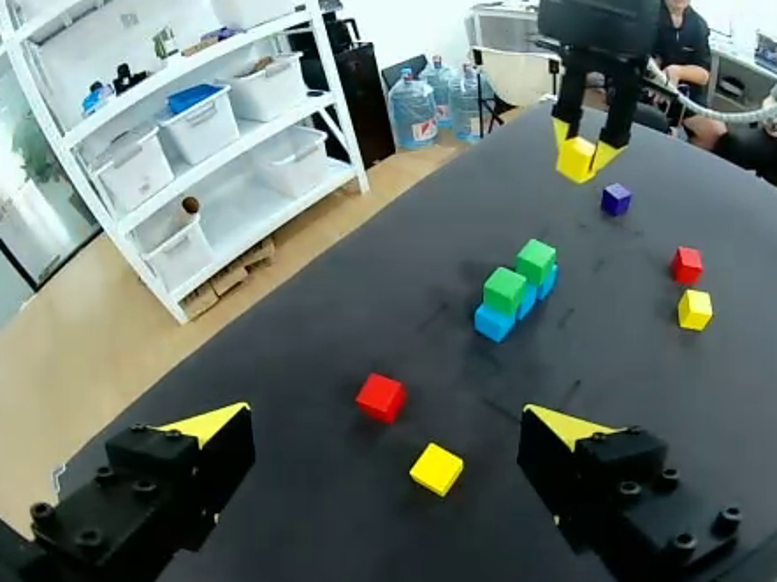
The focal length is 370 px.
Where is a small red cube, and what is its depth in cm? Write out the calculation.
Location: (380, 398)
Endpoints: (362, 387), (401, 407)
Apparent size = sqrt((401 - 362)^2 + (407 - 387)^2) = 44 px
Physical size ≈ 3.9 cm
Depth = focal length * physical size / apparent size = 370 * 3.9 / 44 = 32.8 cm
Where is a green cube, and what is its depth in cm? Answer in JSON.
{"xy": [505, 285], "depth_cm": 32.3}
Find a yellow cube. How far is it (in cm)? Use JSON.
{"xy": [435, 470], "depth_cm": 25.1}
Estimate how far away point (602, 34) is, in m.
0.173
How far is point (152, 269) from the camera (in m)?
1.317
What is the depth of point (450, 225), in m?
0.482
